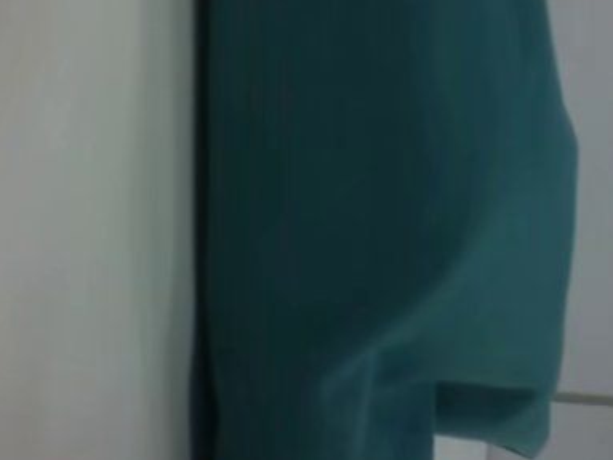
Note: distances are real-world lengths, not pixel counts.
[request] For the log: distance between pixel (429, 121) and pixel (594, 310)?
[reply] Roughly 614mm
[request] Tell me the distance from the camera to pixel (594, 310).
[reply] Roughly 759mm
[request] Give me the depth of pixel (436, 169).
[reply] Roughly 186mm
